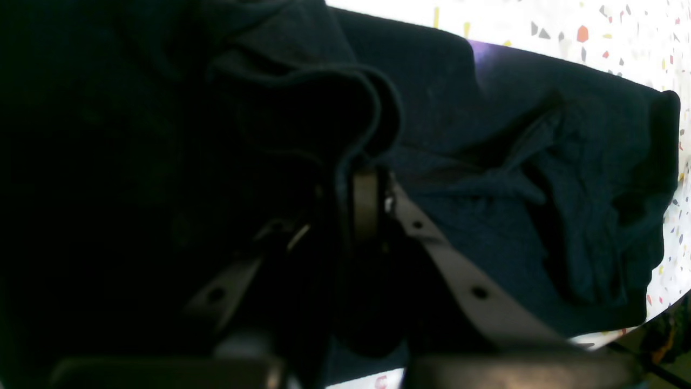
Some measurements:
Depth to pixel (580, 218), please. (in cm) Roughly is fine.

19

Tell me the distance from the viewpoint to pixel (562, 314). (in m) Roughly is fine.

0.21

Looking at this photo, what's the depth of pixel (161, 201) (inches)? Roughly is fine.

4

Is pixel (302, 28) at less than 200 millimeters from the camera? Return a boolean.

True

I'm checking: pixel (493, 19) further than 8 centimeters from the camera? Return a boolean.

True

